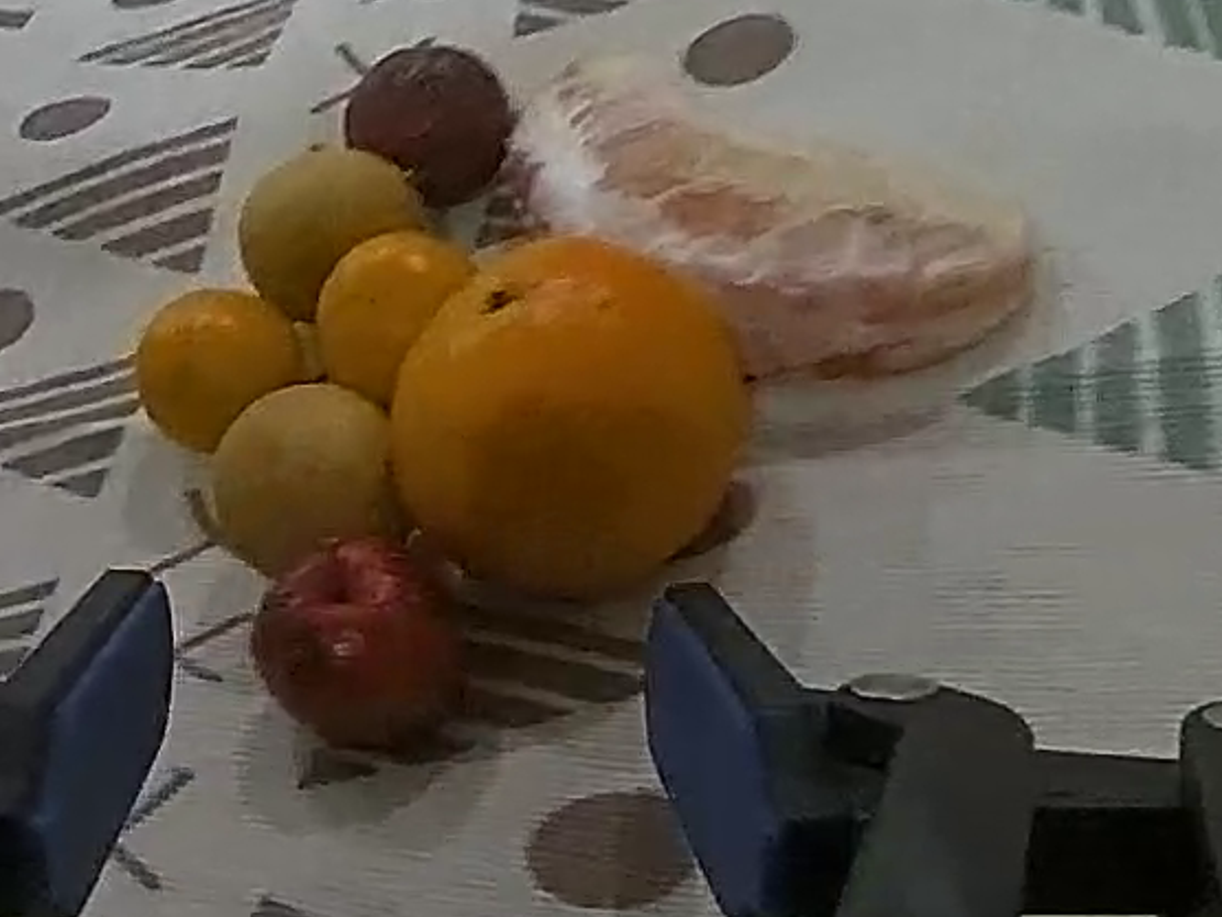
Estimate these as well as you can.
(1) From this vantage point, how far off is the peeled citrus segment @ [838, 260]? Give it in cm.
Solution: Roughly 19.7 cm from the viewpoint.
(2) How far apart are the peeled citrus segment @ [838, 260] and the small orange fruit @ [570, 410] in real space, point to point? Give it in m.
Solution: About 0.045 m.
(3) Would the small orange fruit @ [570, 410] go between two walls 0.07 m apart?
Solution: Yes
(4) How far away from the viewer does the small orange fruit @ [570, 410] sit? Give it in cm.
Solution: Approximately 17.5 cm.
